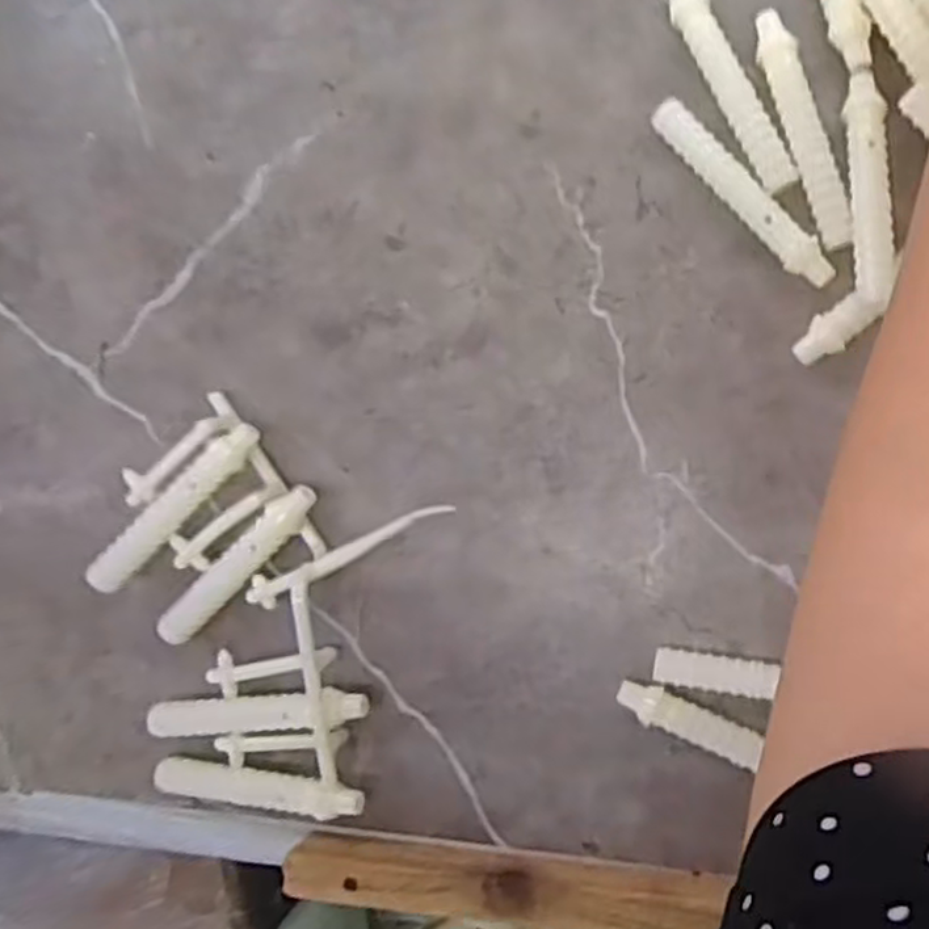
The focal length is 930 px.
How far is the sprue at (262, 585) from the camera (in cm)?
39.3
